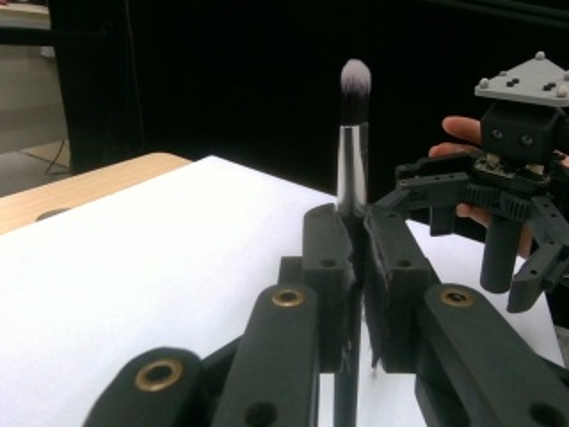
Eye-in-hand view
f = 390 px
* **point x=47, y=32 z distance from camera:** 1094 millimetres.
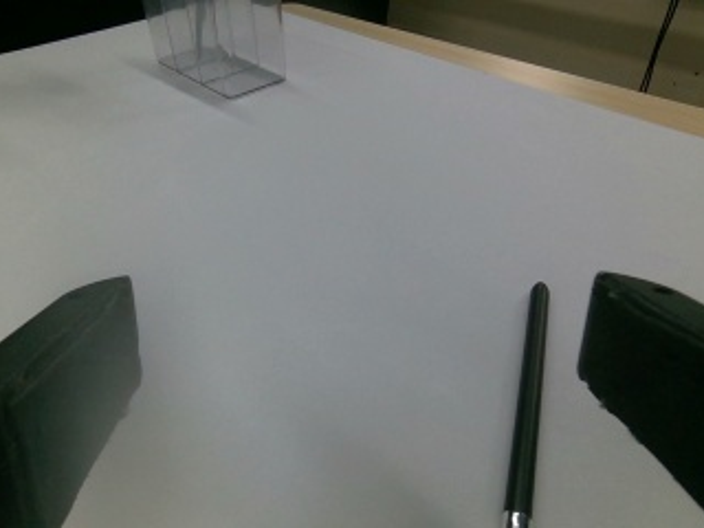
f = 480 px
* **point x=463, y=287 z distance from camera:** 215 millimetres.
